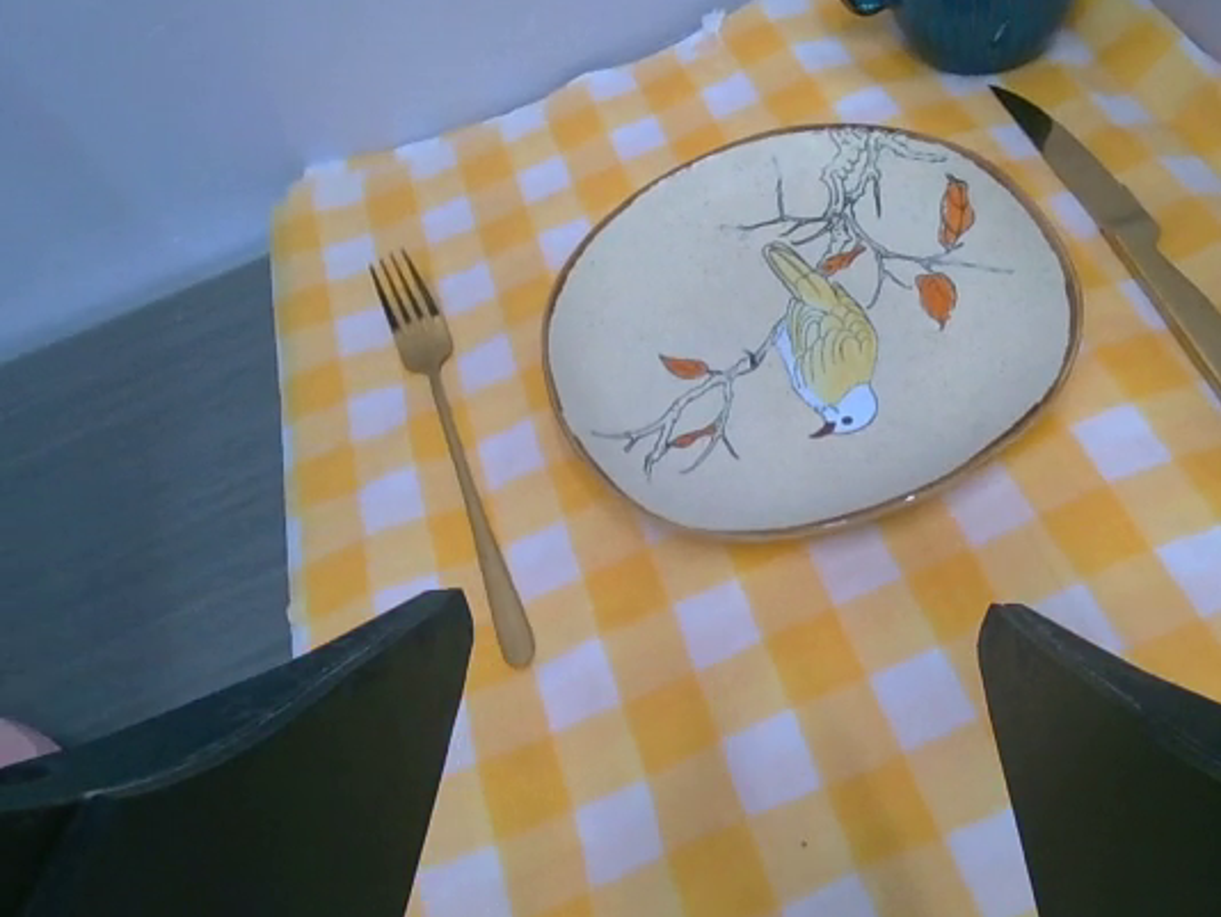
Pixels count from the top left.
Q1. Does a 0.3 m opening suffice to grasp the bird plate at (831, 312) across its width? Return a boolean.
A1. True

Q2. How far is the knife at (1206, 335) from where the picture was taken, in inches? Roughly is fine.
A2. 13 in

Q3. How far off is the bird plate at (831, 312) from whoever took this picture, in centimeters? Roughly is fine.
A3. 35 cm

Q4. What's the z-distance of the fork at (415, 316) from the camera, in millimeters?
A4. 403 mm

